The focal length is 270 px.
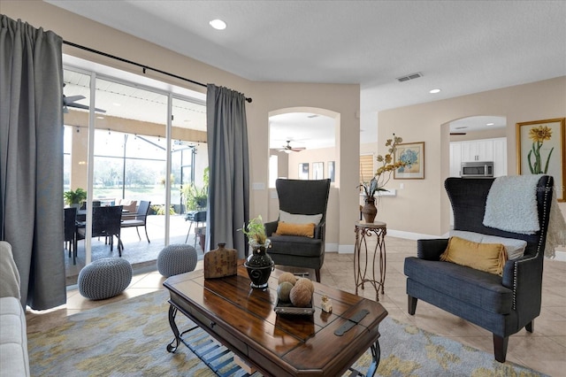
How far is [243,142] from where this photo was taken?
3.93 meters

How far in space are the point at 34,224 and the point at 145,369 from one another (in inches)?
62.7

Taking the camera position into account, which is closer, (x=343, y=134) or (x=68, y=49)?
(x=68, y=49)

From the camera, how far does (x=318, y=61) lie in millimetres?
3574

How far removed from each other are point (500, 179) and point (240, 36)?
9.63 feet

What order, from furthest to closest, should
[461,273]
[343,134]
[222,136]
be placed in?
1. [343,134]
2. [222,136]
3. [461,273]

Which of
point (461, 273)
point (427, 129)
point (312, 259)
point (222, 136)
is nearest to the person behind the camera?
point (461, 273)

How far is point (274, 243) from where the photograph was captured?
3.03 meters

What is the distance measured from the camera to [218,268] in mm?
1784

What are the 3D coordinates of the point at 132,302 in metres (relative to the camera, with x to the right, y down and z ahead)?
(-1.41, 1.06, 2.47)

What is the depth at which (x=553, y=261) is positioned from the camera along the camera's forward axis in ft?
12.9

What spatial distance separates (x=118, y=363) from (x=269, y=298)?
106cm

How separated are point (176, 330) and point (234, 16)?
9.09 feet

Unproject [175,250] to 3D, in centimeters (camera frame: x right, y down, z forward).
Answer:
(-122, 70, 302)

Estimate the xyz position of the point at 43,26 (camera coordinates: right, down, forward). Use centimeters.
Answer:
(-215, -146, 238)

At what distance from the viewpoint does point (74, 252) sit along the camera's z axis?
10.1ft

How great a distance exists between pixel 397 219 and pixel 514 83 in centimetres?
306

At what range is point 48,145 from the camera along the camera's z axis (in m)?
2.26

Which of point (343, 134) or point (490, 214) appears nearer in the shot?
point (490, 214)

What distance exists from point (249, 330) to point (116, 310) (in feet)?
5.95

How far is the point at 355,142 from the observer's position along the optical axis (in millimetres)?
4363

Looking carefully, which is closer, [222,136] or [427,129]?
[222,136]

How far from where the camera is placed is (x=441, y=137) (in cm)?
516
